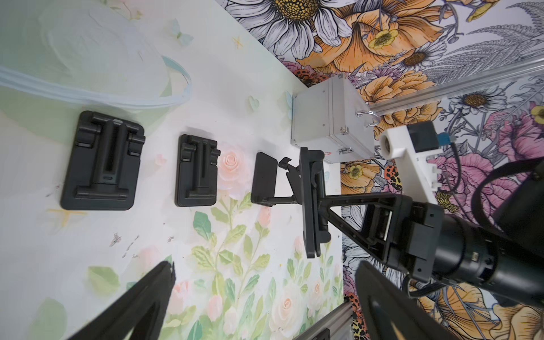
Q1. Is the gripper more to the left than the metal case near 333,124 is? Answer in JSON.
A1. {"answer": true}

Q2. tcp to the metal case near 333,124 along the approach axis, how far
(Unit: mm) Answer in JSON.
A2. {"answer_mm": 414}

